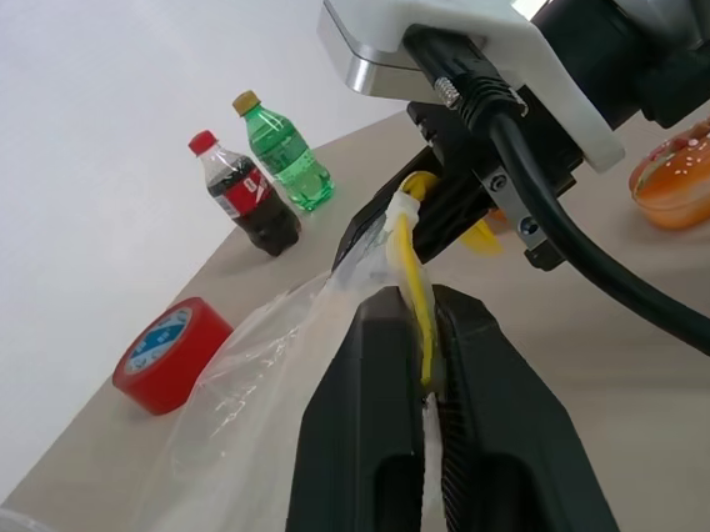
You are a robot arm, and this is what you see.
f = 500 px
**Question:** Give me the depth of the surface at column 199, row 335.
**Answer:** I'd estimate 46.7 centimetres.

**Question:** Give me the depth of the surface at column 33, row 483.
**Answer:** I'd estimate 52.4 centimetres.

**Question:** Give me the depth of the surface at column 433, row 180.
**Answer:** I'd estimate 16.3 centimetres.

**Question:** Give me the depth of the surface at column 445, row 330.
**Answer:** I'd estimate 7.7 centimetres.

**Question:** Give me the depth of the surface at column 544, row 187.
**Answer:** I'd estimate 9.1 centimetres.

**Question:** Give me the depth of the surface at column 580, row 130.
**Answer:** I'd estimate 13.5 centimetres.

